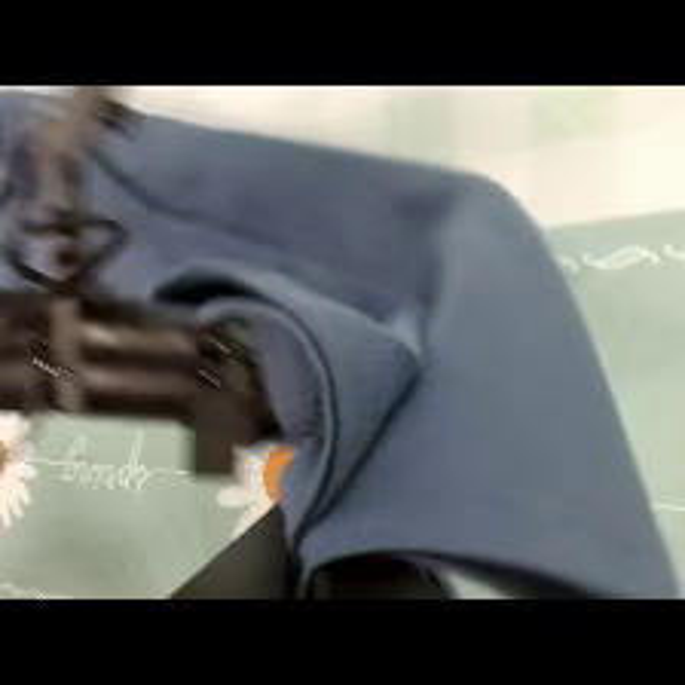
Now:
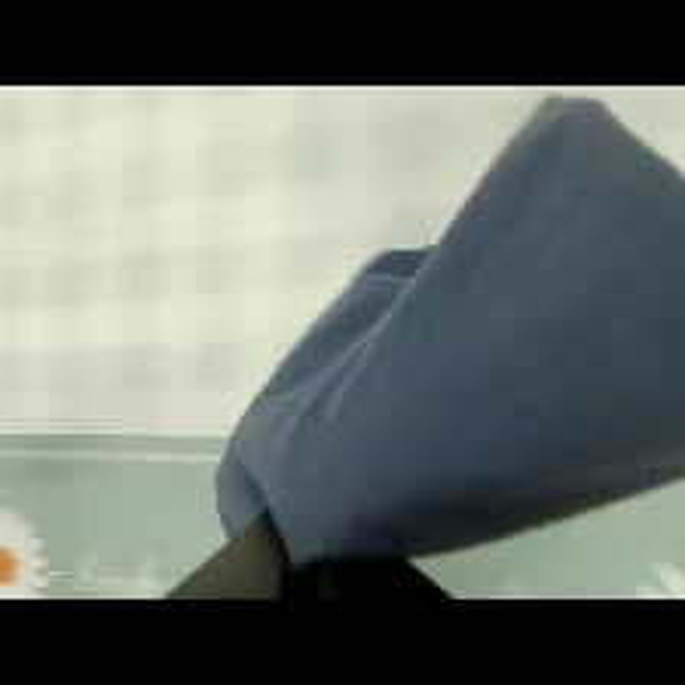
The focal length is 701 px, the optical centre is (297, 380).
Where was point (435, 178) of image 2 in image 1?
out of view
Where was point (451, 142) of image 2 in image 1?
out of view
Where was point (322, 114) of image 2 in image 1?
out of view
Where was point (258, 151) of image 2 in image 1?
out of view
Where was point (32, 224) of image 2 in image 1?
out of view
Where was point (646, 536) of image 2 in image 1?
out of view
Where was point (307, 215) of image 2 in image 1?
out of view
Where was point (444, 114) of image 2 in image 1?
out of view
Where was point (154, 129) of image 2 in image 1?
out of view
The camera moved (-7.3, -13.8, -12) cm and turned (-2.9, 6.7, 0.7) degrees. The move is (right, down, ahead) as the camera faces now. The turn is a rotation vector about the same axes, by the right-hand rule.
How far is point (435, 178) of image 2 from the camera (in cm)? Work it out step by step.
Match in image 1: out of view, so can't triangulate
Estimated depth ≈ 49.7 cm
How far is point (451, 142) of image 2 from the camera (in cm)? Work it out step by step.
Match in image 1: out of view, so can't triangulate
Estimated depth ≈ 49.0 cm
